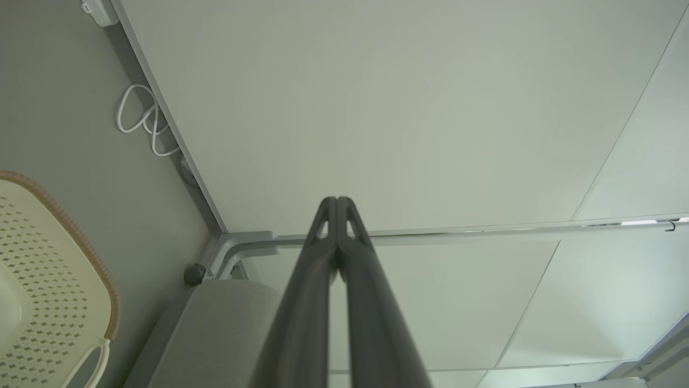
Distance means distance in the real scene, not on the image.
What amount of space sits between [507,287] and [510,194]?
472 millimetres

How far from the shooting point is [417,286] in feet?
3.419

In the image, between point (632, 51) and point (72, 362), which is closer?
point (72, 362)

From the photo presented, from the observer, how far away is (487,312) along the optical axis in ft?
3.747

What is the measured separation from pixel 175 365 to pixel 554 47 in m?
1.056

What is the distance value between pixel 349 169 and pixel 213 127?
0.376 m

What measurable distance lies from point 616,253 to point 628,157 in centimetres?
42.0

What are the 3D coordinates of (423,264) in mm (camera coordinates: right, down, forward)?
(290, 294, 966)

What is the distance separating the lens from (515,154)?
719mm

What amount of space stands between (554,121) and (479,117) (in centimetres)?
20.1

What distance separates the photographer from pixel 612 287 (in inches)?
40.57

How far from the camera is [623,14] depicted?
520 mm

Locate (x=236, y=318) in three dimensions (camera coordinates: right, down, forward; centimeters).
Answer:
(-24.9, 30.8, 59.2)

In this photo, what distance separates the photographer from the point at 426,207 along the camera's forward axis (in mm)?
832

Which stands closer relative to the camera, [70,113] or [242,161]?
[70,113]

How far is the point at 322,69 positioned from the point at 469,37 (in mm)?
324

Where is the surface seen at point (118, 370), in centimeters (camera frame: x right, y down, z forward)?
(-47.9, 39.4, 51.8)

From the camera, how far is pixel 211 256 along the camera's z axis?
906 millimetres

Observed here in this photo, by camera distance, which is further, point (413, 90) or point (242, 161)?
point (242, 161)

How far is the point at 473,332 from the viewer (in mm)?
1248

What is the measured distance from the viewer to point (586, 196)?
0.801 meters

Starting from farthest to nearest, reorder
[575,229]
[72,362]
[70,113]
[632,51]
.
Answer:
1. [575,229]
2. [632,51]
3. [70,113]
4. [72,362]

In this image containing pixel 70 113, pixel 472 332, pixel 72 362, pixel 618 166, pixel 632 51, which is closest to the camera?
pixel 72 362
